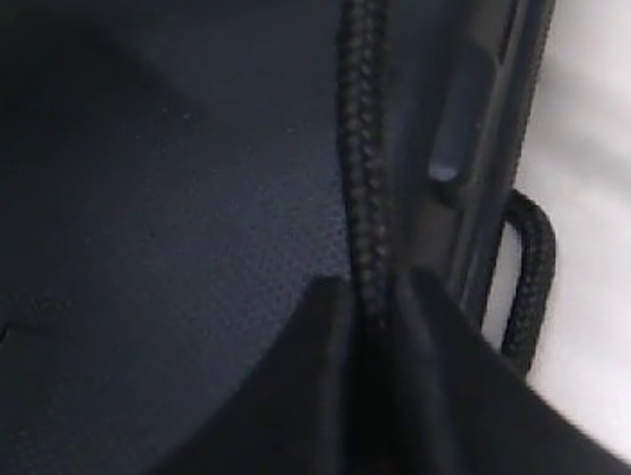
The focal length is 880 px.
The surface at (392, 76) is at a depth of 0.156 m.
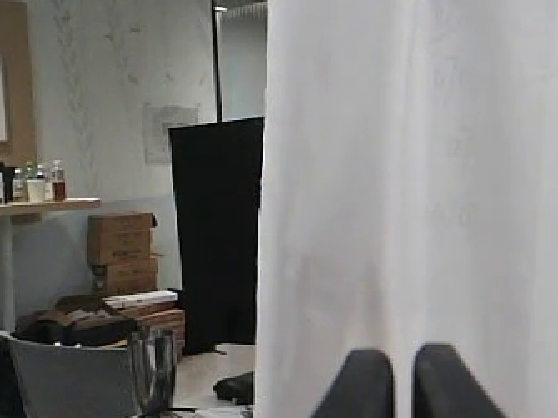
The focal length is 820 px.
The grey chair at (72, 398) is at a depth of 1.901 m.
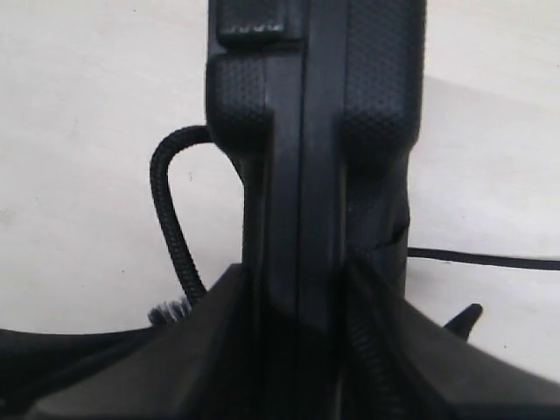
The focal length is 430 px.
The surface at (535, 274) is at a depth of 0.295 m.
